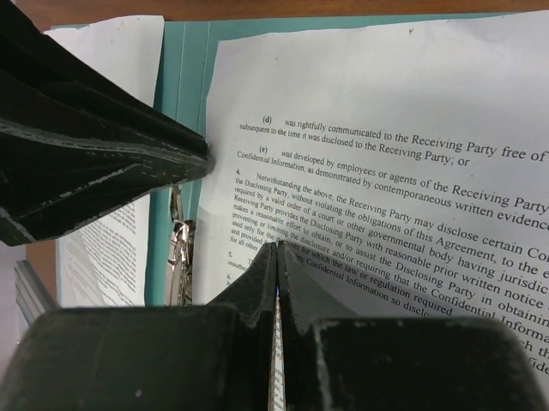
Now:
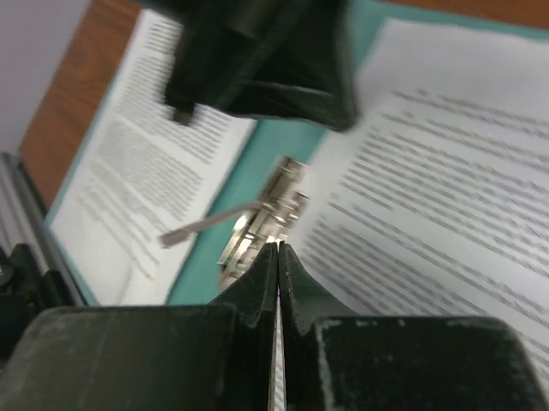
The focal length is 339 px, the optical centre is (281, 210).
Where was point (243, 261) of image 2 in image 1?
hidden
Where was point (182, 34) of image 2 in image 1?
moved
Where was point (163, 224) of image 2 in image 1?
[125, 296]
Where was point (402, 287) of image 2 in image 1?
hidden
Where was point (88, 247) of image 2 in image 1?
hidden
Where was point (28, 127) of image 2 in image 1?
hidden
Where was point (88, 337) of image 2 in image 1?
on the gripper
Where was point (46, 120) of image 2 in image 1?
hidden
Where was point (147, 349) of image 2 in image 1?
on the gripper
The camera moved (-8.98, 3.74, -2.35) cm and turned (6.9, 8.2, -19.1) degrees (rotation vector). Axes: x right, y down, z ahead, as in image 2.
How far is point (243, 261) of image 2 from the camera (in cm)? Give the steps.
Match in image 1: hidden, so can't triangulate
Depth ≈ 21.4 cm
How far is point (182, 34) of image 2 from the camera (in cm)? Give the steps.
Match in image 1: it moved, so can't triangulate
Depth ≈ 10.8 cm
